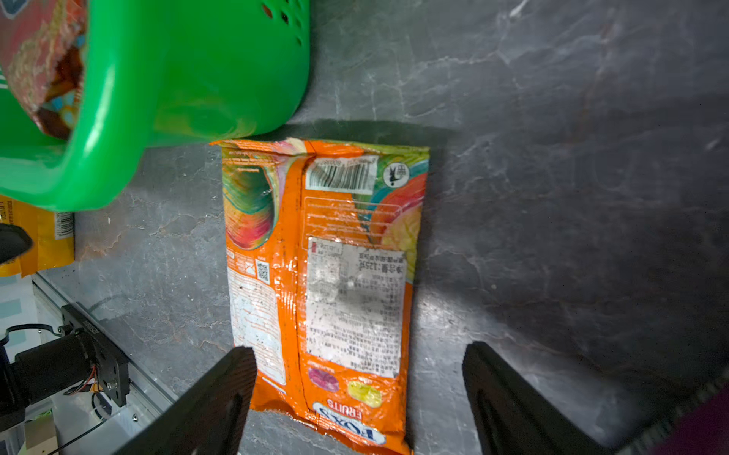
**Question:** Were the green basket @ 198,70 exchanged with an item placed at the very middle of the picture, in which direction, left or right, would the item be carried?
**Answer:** Left

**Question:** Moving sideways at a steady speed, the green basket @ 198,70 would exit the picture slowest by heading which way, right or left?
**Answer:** Right

